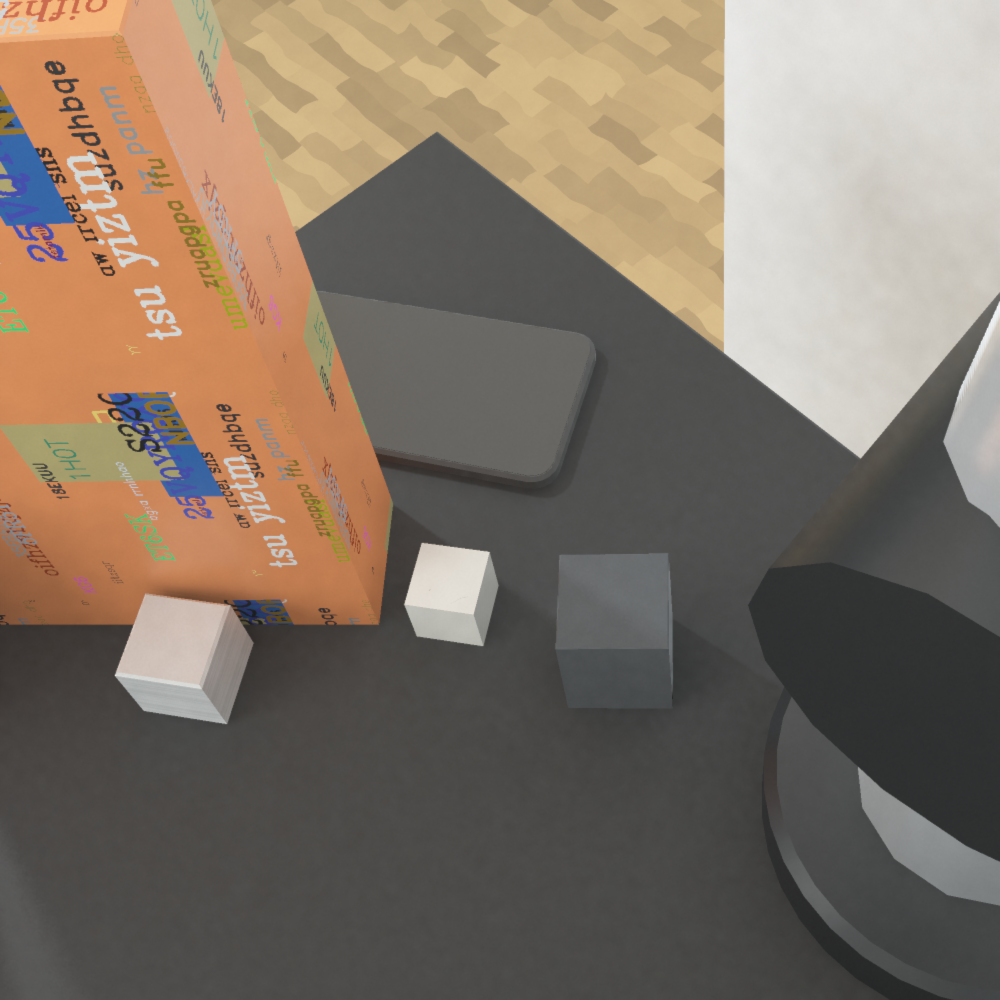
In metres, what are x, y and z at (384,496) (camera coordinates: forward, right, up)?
(0.575, -0.045, 0.001)

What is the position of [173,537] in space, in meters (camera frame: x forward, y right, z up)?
(0.514, -0.114, -0.013)

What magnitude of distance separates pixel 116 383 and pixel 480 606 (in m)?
0.17

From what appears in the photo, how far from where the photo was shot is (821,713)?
36.6 centimetres

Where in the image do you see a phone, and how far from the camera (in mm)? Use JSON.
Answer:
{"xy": [462, 388], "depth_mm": 607}

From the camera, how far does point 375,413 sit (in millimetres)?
606

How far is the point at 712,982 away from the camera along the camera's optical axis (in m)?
0.48

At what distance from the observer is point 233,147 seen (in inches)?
15.60

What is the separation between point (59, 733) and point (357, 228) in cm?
26.2

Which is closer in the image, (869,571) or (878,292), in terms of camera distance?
(869,571)

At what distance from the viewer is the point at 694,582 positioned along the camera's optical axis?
21.89 inches

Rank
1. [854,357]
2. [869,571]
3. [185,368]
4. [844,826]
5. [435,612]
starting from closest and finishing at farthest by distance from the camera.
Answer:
1. [869,571]
2. [185,368]
3. [844,826]
4. [435,612]
5. [854,357]

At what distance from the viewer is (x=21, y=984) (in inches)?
20.00

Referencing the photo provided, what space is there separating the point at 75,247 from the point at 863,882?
0.976ft

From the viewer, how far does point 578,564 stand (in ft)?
1.67

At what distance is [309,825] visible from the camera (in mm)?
525

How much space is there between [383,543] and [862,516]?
289 millimetres

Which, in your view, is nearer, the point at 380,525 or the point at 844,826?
the point at 844,826
